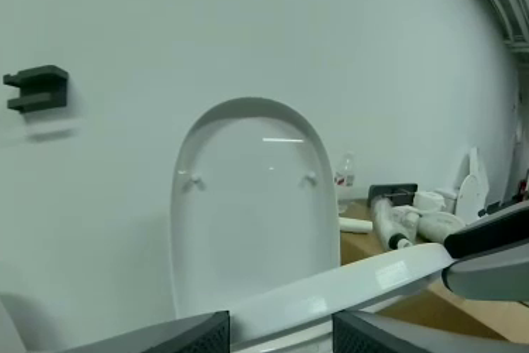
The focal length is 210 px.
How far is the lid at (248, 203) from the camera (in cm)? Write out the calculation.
Actual size ≈ 35.3 cm
Opposite edges: (171, 211), (334, 196)
Size in pixels = √((334 − 171)² + (211 − 196)²) = 164 px
Depth = focal length × actual size ÷ size in pixels = 210 × 35.3 ÷ 164 = 45.2 cm
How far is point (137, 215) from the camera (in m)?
0.568
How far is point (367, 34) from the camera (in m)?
0.721
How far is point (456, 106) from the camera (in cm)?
113.3
